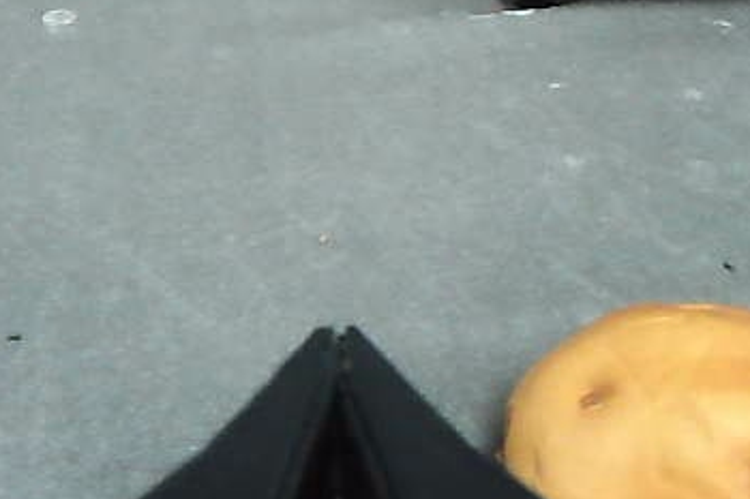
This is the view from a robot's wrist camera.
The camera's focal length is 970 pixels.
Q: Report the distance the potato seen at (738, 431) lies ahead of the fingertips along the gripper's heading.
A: 2.2 inches
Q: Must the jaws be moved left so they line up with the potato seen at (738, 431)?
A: No
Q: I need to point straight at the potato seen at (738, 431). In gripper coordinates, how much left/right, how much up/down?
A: Right 3.1 inches, then down 1.8 inches
